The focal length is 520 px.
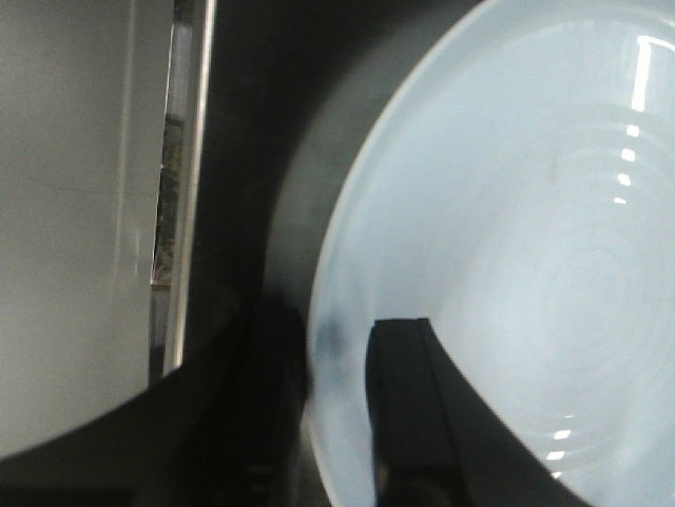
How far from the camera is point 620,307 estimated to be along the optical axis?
15.8cm

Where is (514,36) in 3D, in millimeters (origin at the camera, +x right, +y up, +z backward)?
(48, 49, -132)

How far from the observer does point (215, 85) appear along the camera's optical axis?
0.363 ft

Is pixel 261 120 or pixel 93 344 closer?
pixel 261 120

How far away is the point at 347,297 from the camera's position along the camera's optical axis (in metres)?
0.13

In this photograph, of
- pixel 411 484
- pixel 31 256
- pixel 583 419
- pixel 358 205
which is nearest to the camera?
pixel 411 484

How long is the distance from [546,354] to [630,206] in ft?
0.16

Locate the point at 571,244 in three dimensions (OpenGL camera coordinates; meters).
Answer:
(0.071, -0.004, -0.150)

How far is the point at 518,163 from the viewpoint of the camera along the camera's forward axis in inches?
5.55

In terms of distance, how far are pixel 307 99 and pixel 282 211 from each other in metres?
0.03

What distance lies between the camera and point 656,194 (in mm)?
154

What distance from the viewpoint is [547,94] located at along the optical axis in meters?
0.14

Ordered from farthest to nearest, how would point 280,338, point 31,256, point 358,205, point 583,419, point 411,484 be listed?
point 31,256 → point 583,419 → point 358,205 → point 280,338 → point 411,484

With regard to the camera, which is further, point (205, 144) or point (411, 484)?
point (205, 144)

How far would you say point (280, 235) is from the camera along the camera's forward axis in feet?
0.40

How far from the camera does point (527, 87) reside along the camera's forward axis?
0.14 m

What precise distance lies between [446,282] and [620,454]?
85 mm

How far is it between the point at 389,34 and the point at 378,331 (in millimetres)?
71

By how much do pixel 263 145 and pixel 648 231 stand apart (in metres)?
0.12

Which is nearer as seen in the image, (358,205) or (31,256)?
(358,205)

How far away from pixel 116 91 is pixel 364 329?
2.651 feet

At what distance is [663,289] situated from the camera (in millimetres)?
160

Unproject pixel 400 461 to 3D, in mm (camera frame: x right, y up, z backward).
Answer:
(10, -30, -67)
